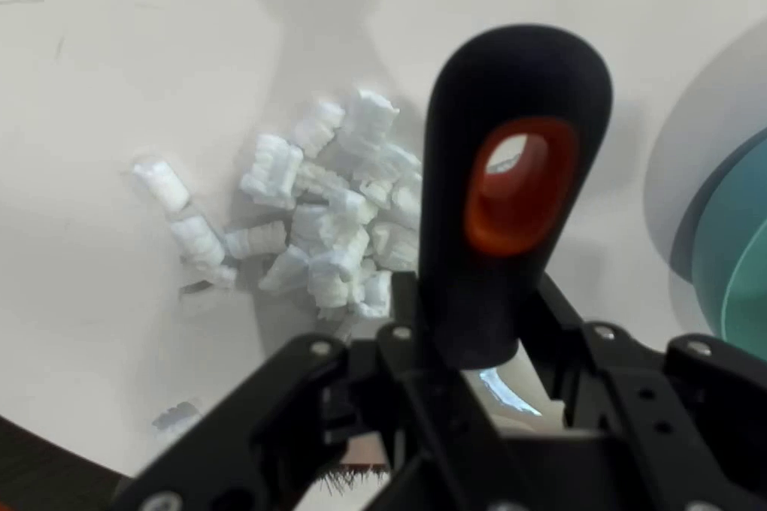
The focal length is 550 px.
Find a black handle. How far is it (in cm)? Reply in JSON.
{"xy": [525, 79], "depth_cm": 10.0}
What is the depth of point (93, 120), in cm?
26.7
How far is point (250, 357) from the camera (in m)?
0.353
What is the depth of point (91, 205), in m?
0.290
